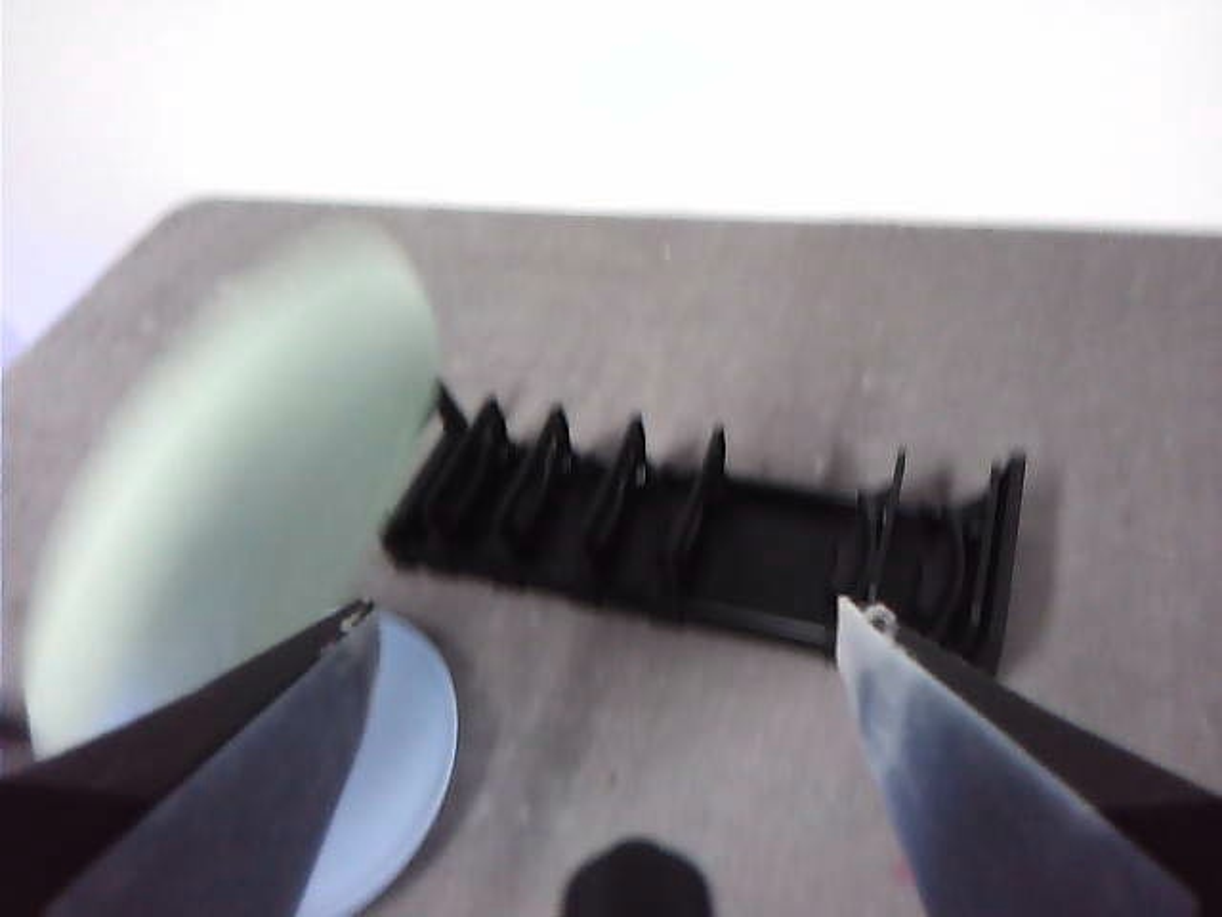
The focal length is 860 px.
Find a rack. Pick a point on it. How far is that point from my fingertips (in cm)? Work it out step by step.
Where the fingertips would meet: pixel (625, 622), depth ≈ 13.4 cm
Rack: pixel (707, 535), depth ≈ 57.2 cm
Forward = object depth - fingertip depth = 57.2 - 13.4 = 43.8 cm
Right of the fingertips ≈ 5.4 cm
Down from the fingertips ≈ 2.7 cm
Straight-line distance = √(forward² + right² + down²) = √(43.8² + 5.4² + 2.7²) = 44.2 cm
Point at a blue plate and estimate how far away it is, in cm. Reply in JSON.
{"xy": [401, 765], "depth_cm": 52.2}
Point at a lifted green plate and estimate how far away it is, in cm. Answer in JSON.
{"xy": [230, 516], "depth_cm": 31.3}
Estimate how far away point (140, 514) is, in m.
0.30
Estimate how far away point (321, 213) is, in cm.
94.3
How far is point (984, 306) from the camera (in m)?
0.65
